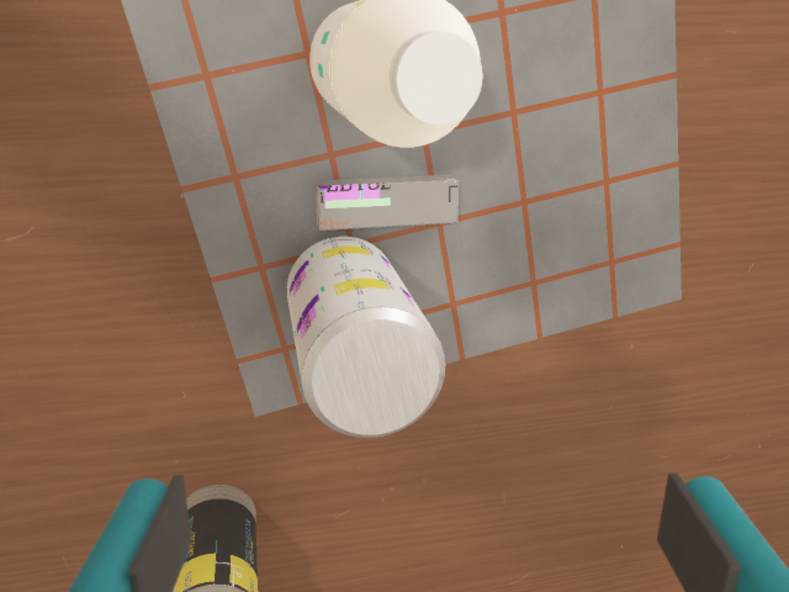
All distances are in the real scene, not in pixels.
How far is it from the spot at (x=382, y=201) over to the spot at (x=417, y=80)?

15.8 cm

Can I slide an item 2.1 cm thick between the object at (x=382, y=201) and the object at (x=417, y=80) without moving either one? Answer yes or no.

yes

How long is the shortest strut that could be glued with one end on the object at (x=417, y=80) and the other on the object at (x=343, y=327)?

6.8 cm

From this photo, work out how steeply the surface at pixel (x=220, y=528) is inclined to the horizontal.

90°

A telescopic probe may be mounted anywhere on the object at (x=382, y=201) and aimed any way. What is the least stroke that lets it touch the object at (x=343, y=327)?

0.7 cm

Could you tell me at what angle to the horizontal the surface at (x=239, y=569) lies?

90°

